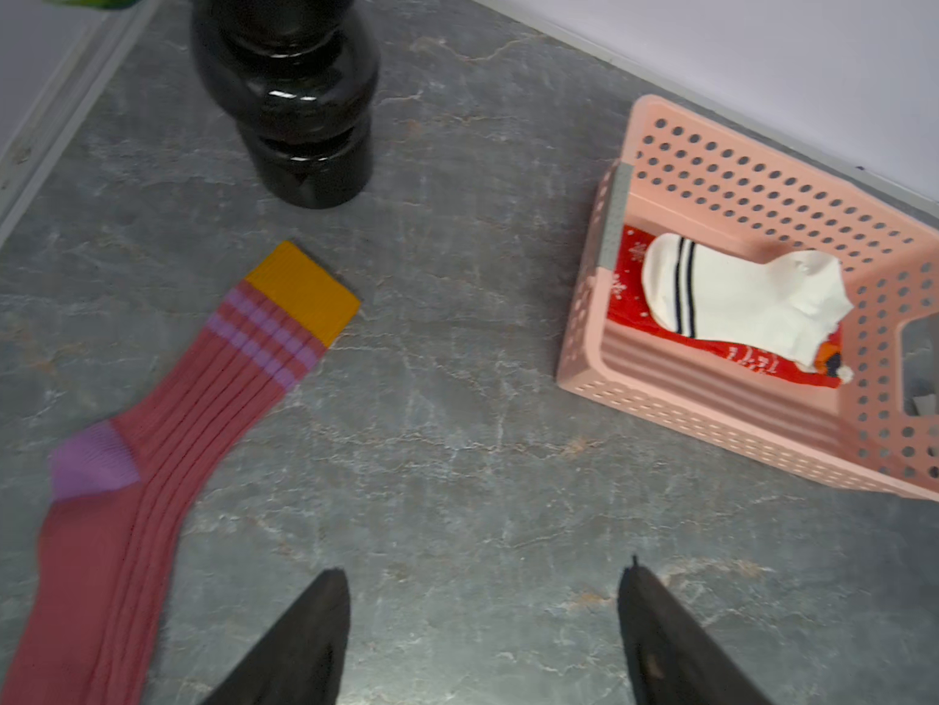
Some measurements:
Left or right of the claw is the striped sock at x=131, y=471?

Left

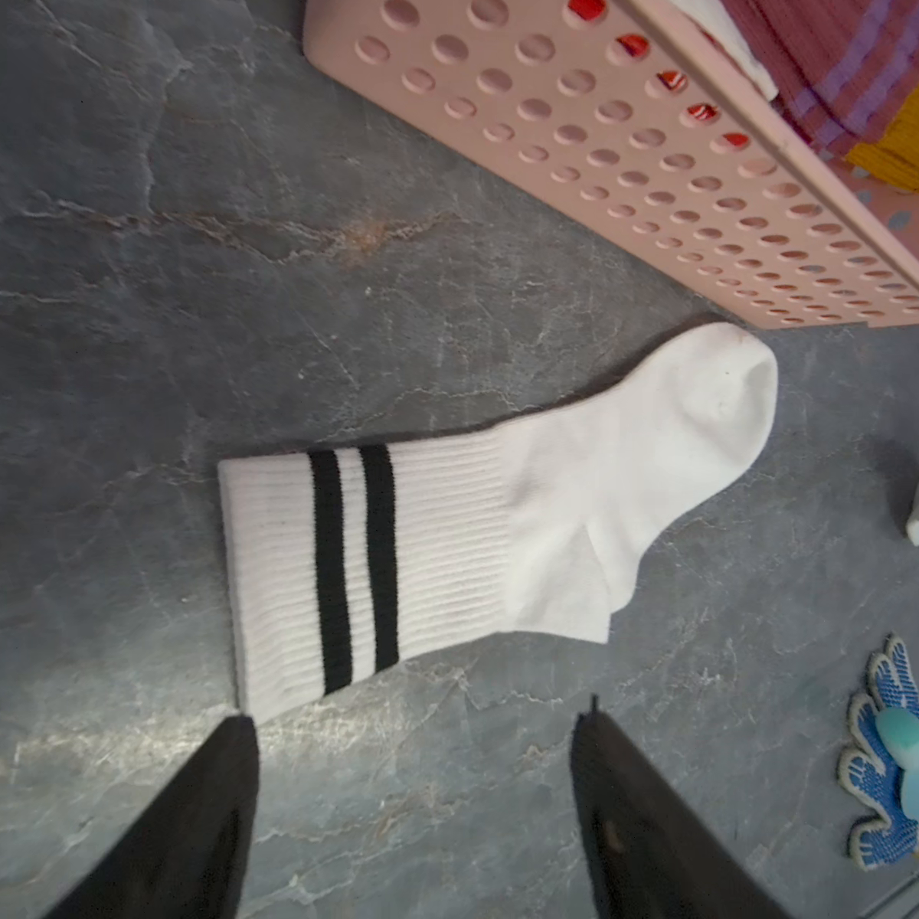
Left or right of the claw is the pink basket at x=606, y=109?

Right

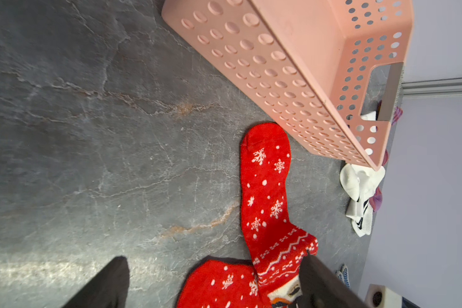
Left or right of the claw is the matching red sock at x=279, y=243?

Right

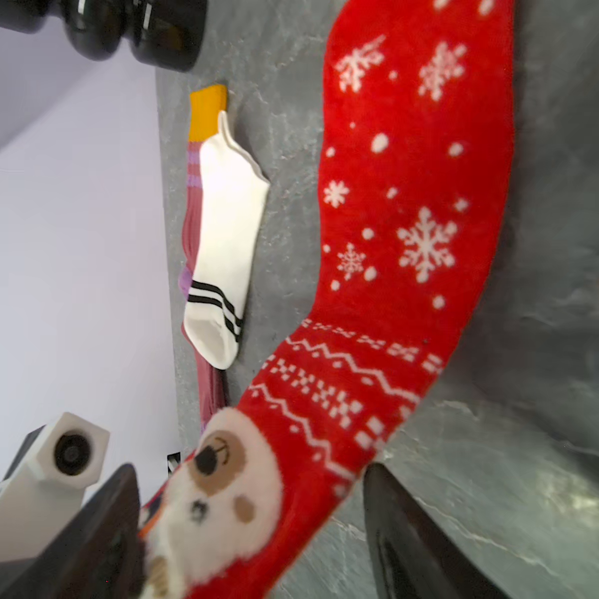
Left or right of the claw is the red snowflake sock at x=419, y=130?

Right

